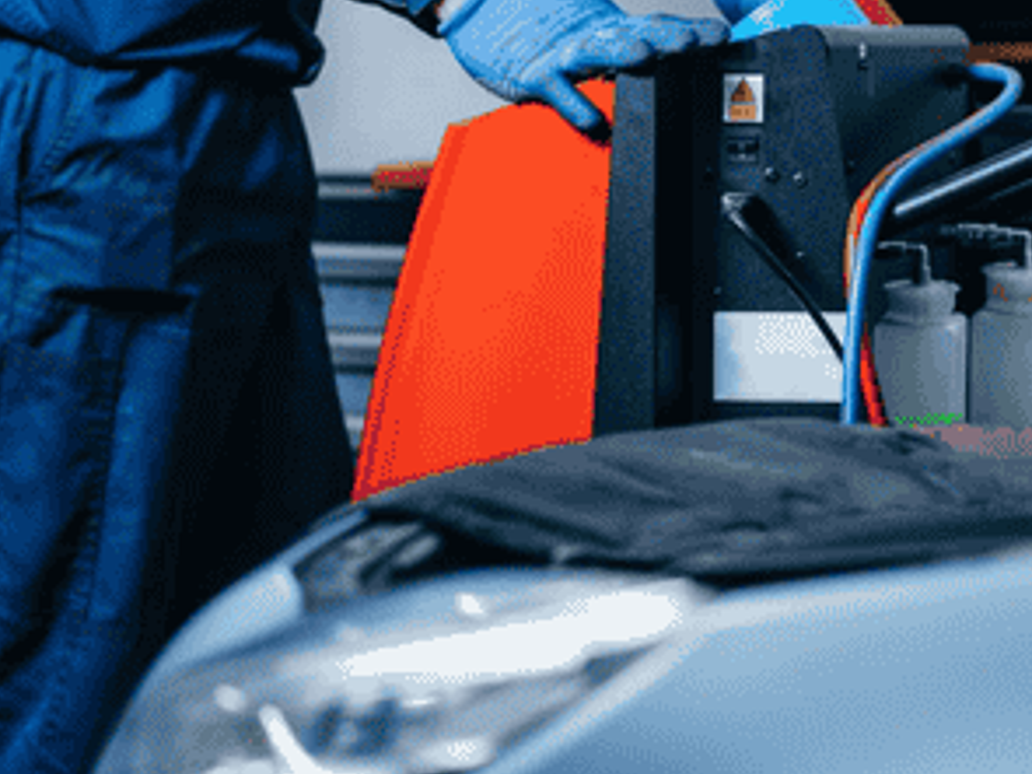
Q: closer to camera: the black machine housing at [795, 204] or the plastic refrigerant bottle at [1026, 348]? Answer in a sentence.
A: That would be the black machine housing.
